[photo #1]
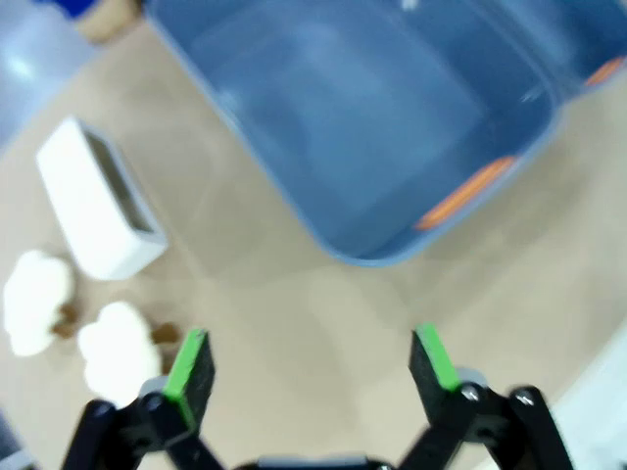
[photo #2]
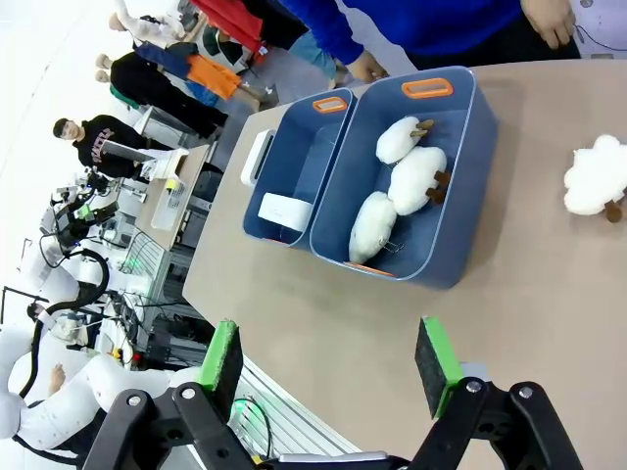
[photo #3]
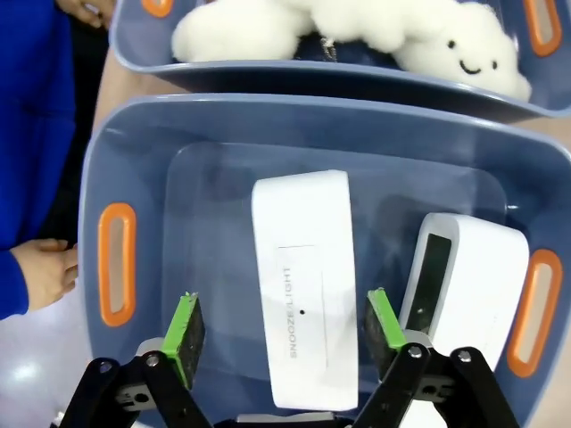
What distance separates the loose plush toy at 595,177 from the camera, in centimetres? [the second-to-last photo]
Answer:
28.4
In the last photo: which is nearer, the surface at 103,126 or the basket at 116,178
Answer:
surface at 103,126
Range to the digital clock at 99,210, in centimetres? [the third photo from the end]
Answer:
22.0
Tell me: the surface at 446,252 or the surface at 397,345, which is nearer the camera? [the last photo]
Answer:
surface at 397,345
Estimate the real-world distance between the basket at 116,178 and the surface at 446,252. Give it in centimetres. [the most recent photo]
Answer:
19.5
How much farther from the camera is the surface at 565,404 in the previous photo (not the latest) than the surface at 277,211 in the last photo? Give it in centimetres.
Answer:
11.5
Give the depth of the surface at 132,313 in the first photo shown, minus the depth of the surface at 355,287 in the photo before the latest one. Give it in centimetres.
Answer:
-27.8
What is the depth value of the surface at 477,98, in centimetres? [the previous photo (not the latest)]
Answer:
36.4
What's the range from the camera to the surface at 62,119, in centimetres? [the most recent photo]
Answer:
32.6
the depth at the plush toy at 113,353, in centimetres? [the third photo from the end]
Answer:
24.8
